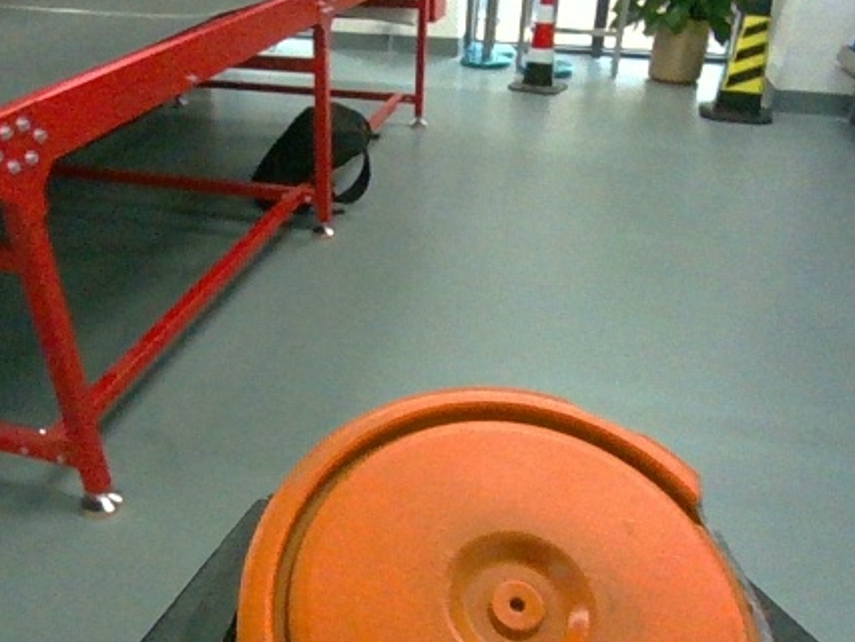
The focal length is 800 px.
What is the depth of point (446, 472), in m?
0.072
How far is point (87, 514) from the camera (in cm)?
155.4
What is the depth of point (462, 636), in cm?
6.5
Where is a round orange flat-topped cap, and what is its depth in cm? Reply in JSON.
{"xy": [506, 618], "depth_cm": 6.6}
